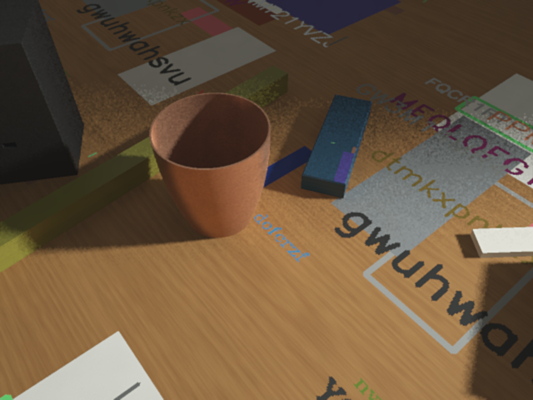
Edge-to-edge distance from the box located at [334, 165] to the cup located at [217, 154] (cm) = 3.0
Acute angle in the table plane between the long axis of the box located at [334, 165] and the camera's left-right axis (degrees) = 71
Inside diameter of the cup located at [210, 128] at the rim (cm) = 6.4
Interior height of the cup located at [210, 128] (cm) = 6.6
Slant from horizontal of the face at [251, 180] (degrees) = 85
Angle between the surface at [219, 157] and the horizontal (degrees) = 78
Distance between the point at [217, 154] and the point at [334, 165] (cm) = 7.8
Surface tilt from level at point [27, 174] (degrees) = 90
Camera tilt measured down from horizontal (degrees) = 48
